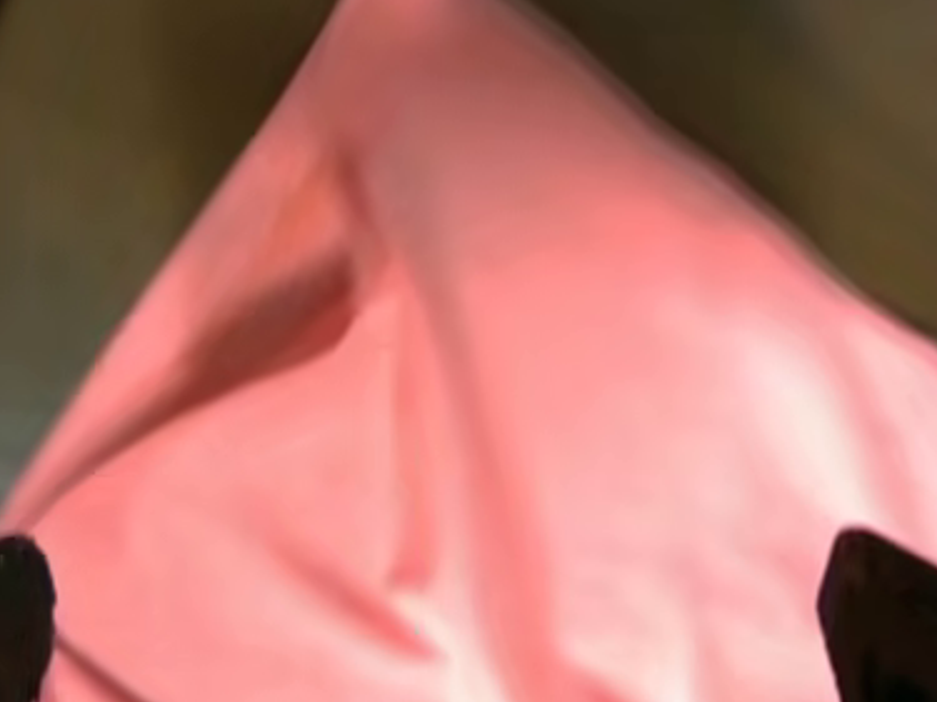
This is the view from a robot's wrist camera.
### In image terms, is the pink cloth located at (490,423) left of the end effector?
nope

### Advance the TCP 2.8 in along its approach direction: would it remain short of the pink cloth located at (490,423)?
yep

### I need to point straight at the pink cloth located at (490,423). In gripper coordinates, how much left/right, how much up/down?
right 0.7 in; down 1.7 in

